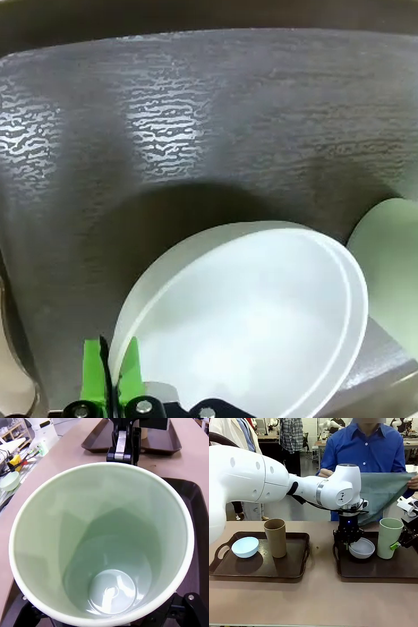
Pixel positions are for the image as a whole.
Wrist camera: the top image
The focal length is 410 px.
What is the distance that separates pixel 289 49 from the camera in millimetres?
175

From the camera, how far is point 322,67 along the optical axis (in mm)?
182

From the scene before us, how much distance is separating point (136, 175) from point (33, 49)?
0.220 ft

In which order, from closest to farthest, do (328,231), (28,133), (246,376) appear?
(28,133), (246,376), (328,231)

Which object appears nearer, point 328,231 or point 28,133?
point 28,133

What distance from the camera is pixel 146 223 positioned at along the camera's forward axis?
17.7 centimetres

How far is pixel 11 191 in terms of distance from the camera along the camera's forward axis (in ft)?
0.51

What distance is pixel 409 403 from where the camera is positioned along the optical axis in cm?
27.9

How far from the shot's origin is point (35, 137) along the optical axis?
0.496 ft

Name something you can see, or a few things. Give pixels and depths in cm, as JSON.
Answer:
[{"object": "white bowl", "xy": [250, 322], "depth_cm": 16.9}]

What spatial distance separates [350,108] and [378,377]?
0.662 feet

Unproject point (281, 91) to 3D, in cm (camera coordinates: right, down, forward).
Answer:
(3.4, -5.3, 17.9)

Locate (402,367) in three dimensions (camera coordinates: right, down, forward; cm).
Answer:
(15.6, 12.1, 28.4)

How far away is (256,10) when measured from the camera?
15.4 centimetres

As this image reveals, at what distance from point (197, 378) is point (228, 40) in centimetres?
14.5

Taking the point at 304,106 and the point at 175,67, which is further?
the point at 304,106

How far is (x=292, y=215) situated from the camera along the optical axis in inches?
7.87

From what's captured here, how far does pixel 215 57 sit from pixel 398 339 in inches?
6.22
